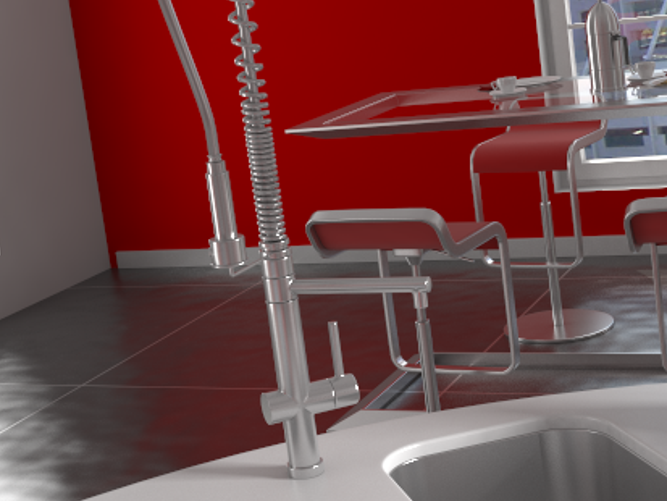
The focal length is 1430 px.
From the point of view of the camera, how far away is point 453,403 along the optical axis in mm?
4824

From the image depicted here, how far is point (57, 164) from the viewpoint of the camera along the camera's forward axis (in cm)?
732

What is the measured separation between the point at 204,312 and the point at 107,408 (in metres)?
1.29

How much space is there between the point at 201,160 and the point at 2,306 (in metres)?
1.26

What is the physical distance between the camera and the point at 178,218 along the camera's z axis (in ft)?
24.5

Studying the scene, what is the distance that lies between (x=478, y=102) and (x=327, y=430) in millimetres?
1167

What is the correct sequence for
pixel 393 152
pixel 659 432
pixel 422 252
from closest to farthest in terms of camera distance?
pixel 659 432
pixel 422 252
pixel 393 152

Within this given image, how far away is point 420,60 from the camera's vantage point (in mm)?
6718

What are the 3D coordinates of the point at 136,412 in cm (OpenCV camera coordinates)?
(-71, 58, 516)

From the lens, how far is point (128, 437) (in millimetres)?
4906

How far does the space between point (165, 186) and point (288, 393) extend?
571 cm

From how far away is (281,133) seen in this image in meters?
7.11

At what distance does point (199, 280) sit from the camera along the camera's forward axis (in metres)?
7.16

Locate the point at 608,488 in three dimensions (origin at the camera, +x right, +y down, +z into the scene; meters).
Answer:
(0.37, 0.32, 1.96)

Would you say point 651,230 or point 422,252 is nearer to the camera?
point 651,230

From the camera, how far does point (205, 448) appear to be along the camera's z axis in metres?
4.69

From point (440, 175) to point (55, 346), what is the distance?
1974 millimetres

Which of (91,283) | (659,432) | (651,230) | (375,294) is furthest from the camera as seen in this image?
(91,283)

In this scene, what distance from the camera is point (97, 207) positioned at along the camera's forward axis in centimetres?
764

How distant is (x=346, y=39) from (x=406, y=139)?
56 centimetres

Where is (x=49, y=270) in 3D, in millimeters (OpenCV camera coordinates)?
(-1443, 102, 7236)

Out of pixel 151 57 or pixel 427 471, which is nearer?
pixel 427 471
